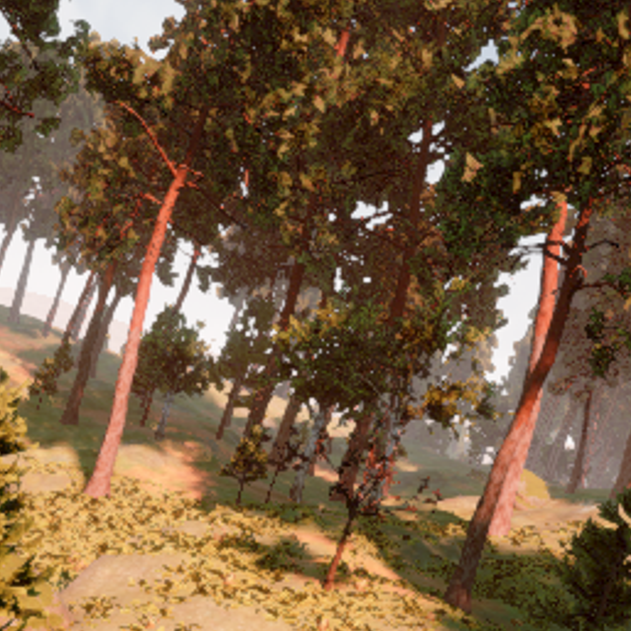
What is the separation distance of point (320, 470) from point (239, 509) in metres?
38.5

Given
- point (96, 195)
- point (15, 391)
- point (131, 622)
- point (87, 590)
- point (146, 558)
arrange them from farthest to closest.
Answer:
point (96, 195), point (146, 558), point (87, 590), point (131, 622), point (15, 391)

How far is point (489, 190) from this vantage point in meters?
25.0

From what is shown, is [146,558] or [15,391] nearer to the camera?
[15,391]

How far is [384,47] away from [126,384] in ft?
85.5

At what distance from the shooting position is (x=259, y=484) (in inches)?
1755

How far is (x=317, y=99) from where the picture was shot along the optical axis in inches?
1460

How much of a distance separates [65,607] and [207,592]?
3822 millimetres

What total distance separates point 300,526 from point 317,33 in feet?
66.6

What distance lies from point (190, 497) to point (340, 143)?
22545 mm

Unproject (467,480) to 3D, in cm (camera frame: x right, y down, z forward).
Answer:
(1351, 1562, 7332)

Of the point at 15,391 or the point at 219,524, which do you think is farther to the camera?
the point at 219,524

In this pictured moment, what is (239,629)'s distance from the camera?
1898 cm

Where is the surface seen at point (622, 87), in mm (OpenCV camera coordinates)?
(7628, -5517, 23271)

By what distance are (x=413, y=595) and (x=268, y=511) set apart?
31.2ft

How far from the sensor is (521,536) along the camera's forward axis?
34306 millimetres

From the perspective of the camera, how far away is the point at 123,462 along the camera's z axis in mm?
39731

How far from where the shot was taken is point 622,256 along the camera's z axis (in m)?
77.6

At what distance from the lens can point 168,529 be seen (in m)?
28.6

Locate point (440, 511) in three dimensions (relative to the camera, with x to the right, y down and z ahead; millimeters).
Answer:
(6344, 10545, 41363)

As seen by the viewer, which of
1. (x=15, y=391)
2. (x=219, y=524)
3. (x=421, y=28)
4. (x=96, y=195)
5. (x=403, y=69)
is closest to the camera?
(x=15, y=391)

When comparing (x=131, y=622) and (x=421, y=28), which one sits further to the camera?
(x=421, y=28)

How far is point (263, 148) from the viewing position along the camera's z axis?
121 ft
